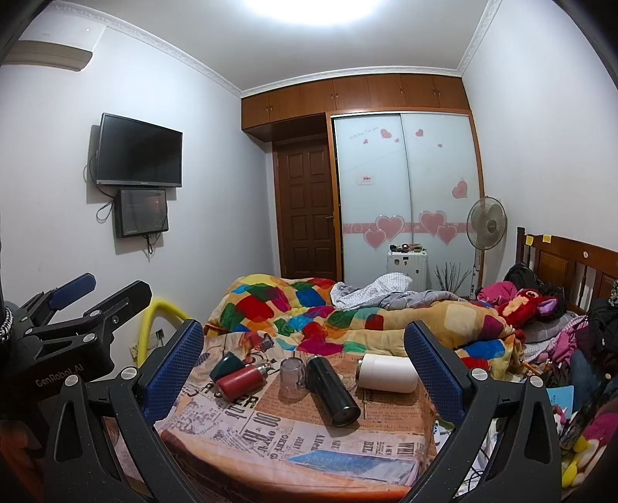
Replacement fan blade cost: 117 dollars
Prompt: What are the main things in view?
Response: Bed, quilt, cups, clothes, television, fan, wardrobe, door

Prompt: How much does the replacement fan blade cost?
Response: The replacement fan blade costs 117 dollars.

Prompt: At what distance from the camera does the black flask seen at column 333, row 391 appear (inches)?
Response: 17.0

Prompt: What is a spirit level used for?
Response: A spirit level is used to check whether a surface is perfectly horizontal or vertical.

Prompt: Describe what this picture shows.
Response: A gripper reaches over a bed where several cups and tumblers lie on a newspaper-print cloth, with a colourful quilt and piles of clothes around them.

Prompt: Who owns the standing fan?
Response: I can't tell from the photo who owns the fan.

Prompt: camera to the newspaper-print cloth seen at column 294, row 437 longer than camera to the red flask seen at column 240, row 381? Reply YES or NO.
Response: NO

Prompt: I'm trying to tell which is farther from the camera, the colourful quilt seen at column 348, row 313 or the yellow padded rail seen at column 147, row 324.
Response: yellow padded rail

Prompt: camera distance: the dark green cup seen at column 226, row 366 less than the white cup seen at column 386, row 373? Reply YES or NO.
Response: NO

